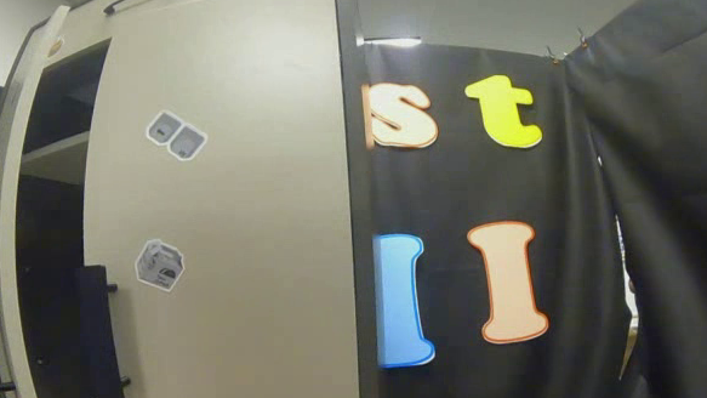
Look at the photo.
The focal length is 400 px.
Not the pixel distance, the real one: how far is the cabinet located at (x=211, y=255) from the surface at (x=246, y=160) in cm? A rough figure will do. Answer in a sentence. It's about 9 cm.
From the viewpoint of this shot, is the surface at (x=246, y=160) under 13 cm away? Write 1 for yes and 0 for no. 0
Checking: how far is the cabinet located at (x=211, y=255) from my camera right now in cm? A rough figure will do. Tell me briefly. Roughly 30 cm from the viewpoint.
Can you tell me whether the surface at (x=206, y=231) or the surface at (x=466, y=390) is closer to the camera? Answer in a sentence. The surface at (x=206, y=231) is closest.
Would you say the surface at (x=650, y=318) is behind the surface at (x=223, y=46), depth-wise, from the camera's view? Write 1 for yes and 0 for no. 1
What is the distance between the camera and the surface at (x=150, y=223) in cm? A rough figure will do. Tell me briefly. 31 cm, roughly.
